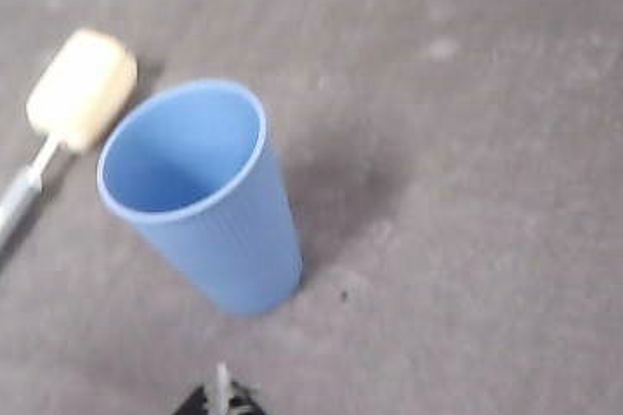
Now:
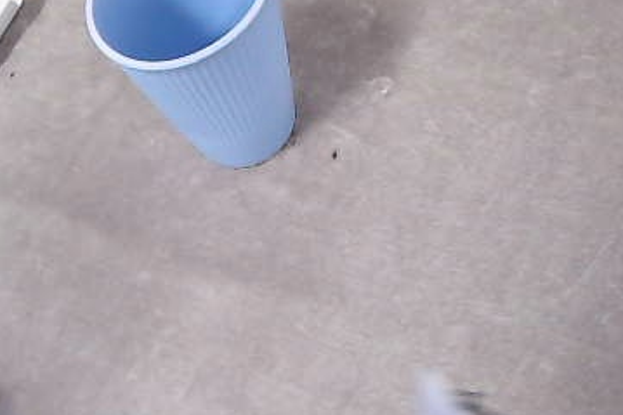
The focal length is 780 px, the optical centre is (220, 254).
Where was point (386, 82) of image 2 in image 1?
[386, 226]
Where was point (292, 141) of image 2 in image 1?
[301, 286]
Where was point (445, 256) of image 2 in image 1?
[464, 385]
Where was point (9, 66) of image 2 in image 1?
[30, 244]
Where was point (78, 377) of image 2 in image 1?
out of view
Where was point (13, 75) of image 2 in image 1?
[33, 251]
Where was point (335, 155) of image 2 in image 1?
[345, 296]
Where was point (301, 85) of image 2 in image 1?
[306, 235]
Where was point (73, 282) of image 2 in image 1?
out of view
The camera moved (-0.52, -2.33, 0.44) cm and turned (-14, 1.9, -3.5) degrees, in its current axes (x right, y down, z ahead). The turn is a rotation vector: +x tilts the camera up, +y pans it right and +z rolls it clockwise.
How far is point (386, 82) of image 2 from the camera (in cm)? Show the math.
Match in image 1: (386, 226)
Lens distortion: small
Corrected for the turn = (386, 226) rotated by (14, -1.9, 3.5) degrees = (372, 40)
Parallax in y = 40 - 82 = -42 px
Pixels from centre = 40 - 254 = -214 px
Depth = (focal length × move down - pixels from centre × move ahead) / parallax = (780 × (-2.33) - (-214) × 0.44) / (-42) = (-1817.4 - (-94.16)) / (-42) = -1723.24 / (-42) = 41.0 cm
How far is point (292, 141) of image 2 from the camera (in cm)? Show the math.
Match in image 1: (301, 286)
Lens distortion: small
Corrected for the turn = (301, 286) rotated by (14, -1.9, 3.5) degrees = (280, 98)
Parallax in y = 98 - 141 = -43 px
Pixels from centre = 98 - 254 = -156 px
Depth = (focal length × move down - pixels from centre × move ahead) / parallax = (780 × (-2.33) - (-156) × 0.44) / (-43) = (-1817.4 - (-68.64)) / (-43) = -1748.76 / (-43) = 40.7 cm
